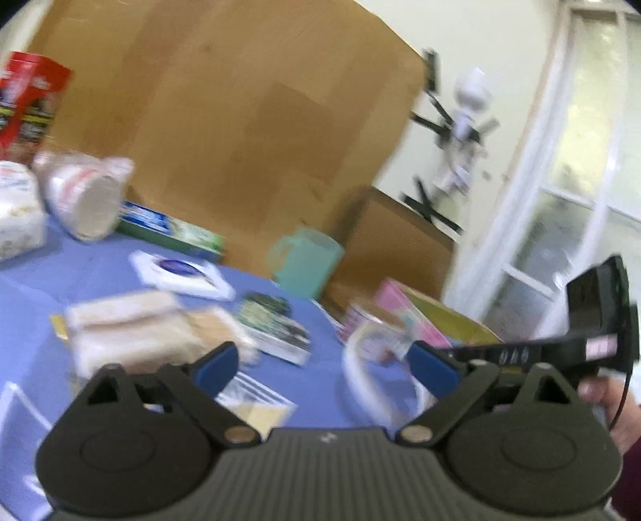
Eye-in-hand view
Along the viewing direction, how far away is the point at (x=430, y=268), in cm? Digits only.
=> 66.4
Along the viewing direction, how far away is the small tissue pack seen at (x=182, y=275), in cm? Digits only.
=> 29.3
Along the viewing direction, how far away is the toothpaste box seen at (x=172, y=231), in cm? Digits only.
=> 37.6
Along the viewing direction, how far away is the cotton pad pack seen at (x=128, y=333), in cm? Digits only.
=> 13.5
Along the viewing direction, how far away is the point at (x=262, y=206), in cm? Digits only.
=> 48.9
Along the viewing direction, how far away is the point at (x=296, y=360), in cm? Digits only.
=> 26.7
